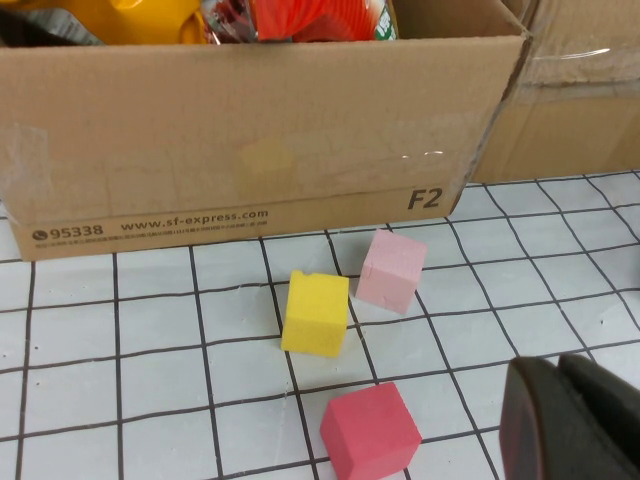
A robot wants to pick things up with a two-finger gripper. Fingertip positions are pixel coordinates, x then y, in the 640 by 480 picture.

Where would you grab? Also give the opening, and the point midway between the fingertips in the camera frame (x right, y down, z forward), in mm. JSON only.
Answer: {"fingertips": [[267, 314], [357, 330]], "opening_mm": 59, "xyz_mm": [-2, 48, 389]}

